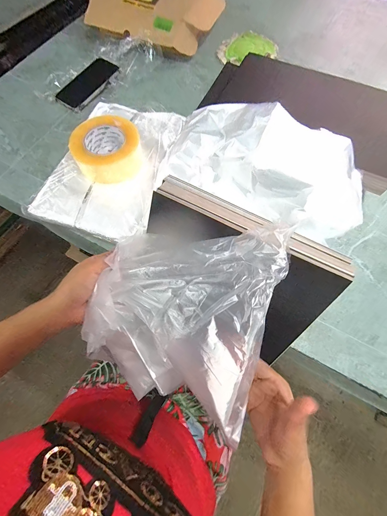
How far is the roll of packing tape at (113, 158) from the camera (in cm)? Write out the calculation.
Edge pixels: (68, 149), (141, 149)
Physical size across the line of sight ~ 14.6 cm
Size in the image = 141 - 68 = 73 px
Focal length ~ 240 px
Depth = focal length * physical size / size in the image = 240 * 14.6 / 73 = 48.0 cm
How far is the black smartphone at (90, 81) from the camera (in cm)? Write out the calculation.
Edge pixels: (64, 105), (112, 63)
Physical size across the line of sight ~ 16.1 cm
Size in the image = sqrt((112 - 64)**2 + (105 - 63)**2) = 64 px
Depth = focal length * physical size / size in the image = 240 * 16.1 / 64 = 60.4 cm
